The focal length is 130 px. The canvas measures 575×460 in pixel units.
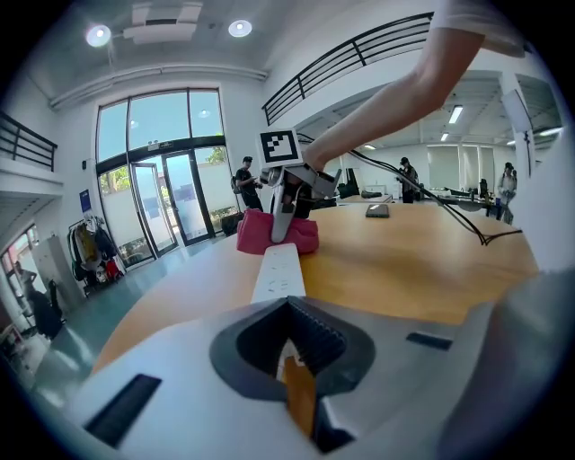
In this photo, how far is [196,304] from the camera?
0.170 metres

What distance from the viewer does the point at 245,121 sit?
318.0 cm

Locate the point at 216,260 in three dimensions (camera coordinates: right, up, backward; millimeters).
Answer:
(-174, -77, -313)

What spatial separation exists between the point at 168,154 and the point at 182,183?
0.826 meters

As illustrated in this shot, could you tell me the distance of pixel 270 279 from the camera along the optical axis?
0.479ft

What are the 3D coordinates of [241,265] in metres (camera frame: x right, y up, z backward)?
(-0.096, -0.074, -0.272)

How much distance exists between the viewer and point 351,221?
42.7 cm

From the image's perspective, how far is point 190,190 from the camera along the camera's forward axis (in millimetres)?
2968

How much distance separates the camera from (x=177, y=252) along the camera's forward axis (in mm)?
2791

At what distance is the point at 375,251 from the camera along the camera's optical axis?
0.230 metres

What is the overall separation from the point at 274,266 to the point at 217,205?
3.797 metres

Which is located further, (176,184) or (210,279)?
(176,184)

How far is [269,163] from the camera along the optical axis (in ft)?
0.611

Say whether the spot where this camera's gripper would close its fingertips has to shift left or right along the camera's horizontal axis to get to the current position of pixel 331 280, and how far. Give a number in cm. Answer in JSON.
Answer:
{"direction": "right", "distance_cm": 5.5}

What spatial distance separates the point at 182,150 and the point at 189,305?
405.6 cm

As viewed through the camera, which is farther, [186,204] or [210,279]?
[186,204]

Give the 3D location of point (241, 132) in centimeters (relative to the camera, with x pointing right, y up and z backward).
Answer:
(-126.5, 270.8, -319.3)

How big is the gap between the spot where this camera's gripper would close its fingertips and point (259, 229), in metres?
0.144

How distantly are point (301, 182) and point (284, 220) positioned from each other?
0.223 ft

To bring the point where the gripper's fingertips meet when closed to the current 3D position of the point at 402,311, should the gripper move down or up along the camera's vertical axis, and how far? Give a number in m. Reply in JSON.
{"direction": "down", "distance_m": 0.033}

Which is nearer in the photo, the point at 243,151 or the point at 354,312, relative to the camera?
the point at 354,312

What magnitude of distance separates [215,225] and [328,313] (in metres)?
3.910

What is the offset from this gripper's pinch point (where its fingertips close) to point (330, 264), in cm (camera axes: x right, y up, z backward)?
(6.6, -0.5, -11.3)

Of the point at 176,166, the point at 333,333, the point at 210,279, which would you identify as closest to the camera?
the point at 333,333

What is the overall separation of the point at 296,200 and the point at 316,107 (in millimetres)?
3314

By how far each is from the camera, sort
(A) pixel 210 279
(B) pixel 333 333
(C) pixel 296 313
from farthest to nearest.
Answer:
(A) pixel 210 279 → (C) pixel 296 313 → (B) pixel 333 333

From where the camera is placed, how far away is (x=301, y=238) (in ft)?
0.814
